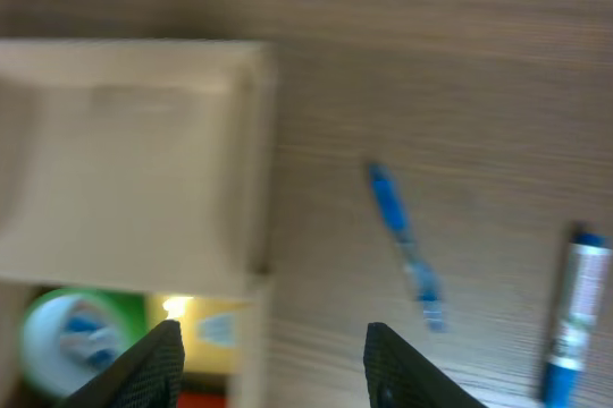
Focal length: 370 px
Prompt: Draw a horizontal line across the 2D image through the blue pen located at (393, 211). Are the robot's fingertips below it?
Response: Yes.

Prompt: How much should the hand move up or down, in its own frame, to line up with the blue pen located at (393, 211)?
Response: Go 5.7 centimeters down.

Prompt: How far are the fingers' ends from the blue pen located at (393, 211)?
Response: 22.3 centimeters, roughly.

